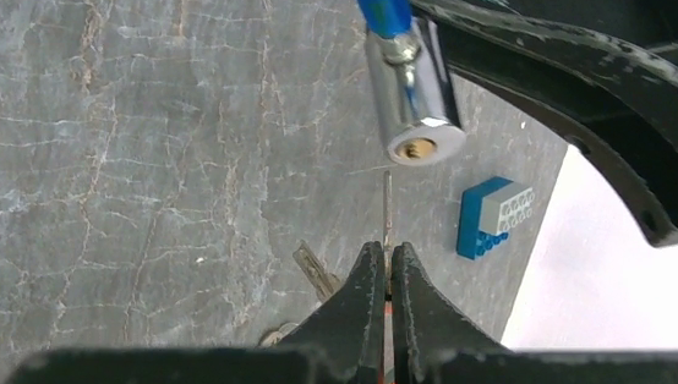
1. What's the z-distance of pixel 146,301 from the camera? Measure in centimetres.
It's 27.3 cm away.
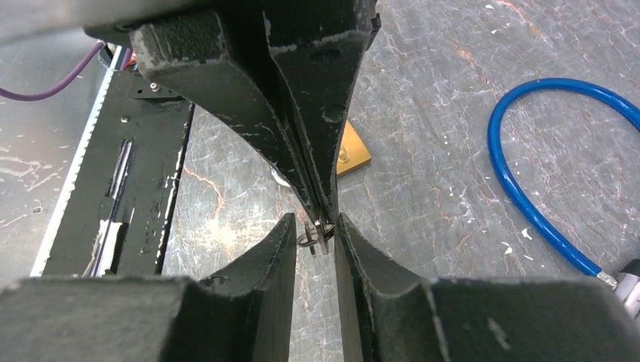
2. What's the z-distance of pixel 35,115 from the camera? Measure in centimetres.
It's 40.3 cm away.
